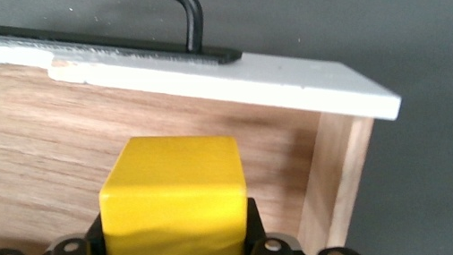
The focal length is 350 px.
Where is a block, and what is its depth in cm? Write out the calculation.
Position in the image: (173, 194)
Opposite edges: (102, 221), (245, 221)
Apparent size = 245 − 102 = 143 px
Real size ≈ 4.8 cm
Depth = focal length × real size / apparent size = 350 × 4.8 / 143 = 11.7 cm
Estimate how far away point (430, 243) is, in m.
0.36
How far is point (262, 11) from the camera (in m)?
0.30
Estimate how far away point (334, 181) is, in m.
0.17
